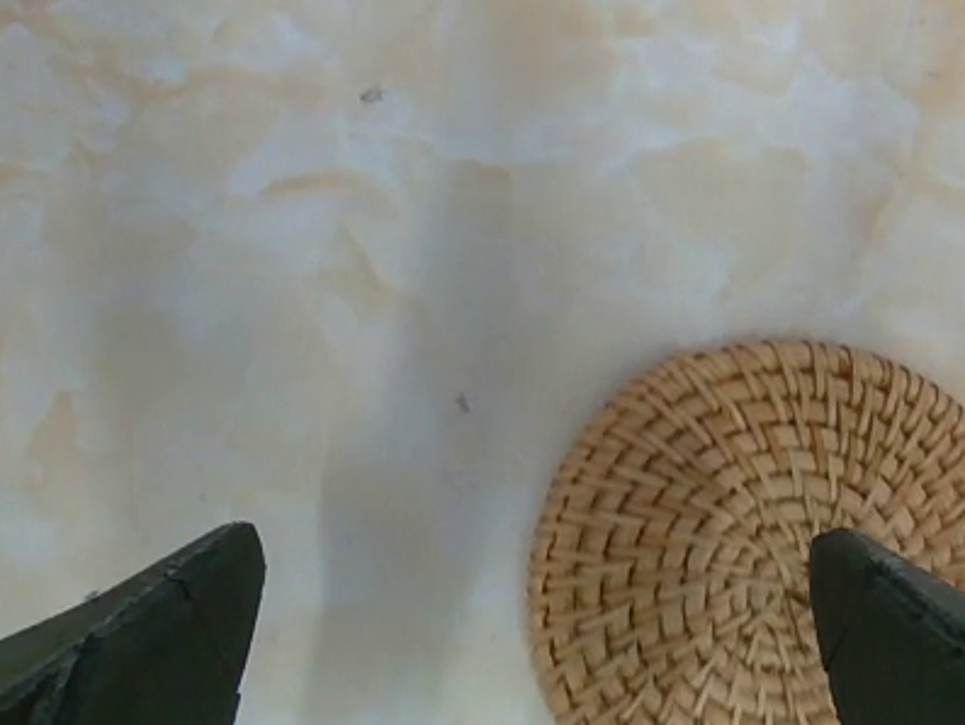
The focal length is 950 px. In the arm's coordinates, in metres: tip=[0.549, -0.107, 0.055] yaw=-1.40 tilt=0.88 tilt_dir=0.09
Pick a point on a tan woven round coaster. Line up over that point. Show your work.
Tan woven round coaster: pixel (779, 592)
Where the gripper would land: (523, 535)
Gap right in the picture ~ 0.049 m
Gap up in the picture ~ -0.011 m
Picture right, in the arm's axes = (cos(yaw), sin(yaw)) = (cos(-1.40), sin(-1.40)) = (0.170, -0.985)
Picture up, in the arm's axes = (-sin(yaw), cos(yaw)) = (0.985, 0.170)
Move = gap right * picture right + gap up * picture up = 0.049 * (0.170, -0.985) + (-0.011) * (0.985, 0.170) = (-0.003, -0.050) m
Target = tip + move = (0.549, -0.107) + (-0.003, -0.050) = (0.546, -0.157) m
Distance to move = sqrt((-0.003)**2 + (-0.050)**2) = 0.050 m
Lined up to begin with (within 0.02 m)? 0.050 >= 0.02, so no
